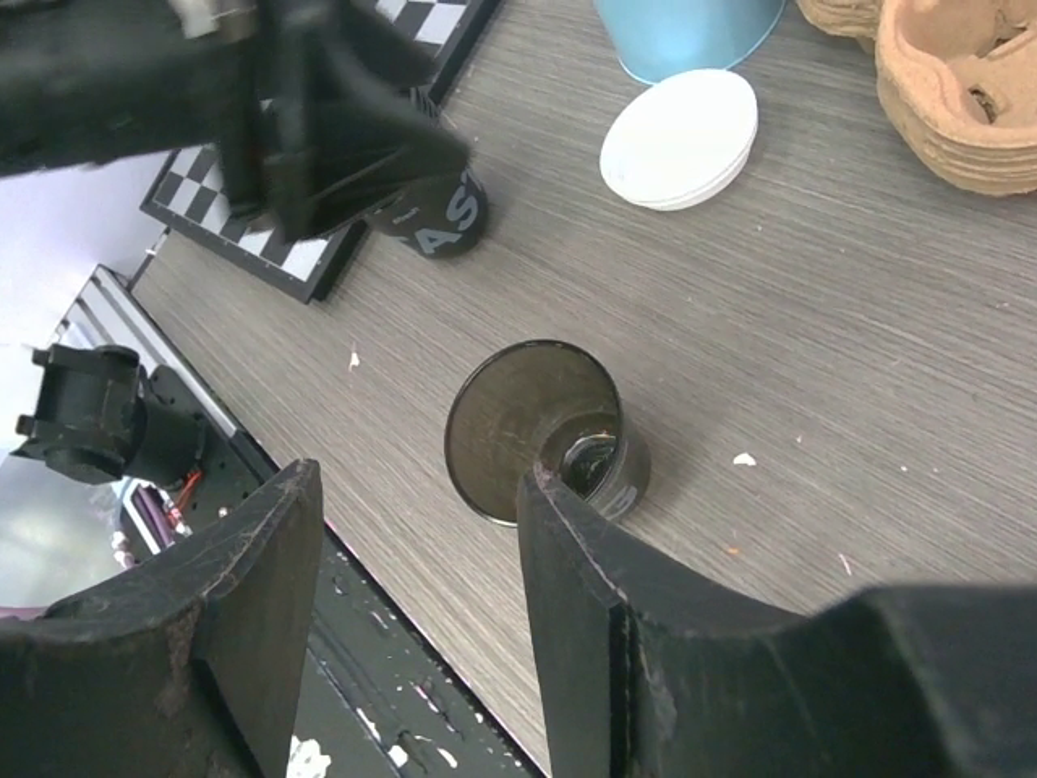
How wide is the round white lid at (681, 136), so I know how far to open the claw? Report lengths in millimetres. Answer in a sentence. The round white lid at (681, 136) measures 89 millimetres across.
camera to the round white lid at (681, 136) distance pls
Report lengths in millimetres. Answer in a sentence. Seen from the camera, the round white lid at (681, 136) lies at a depth of 412 millimetres.
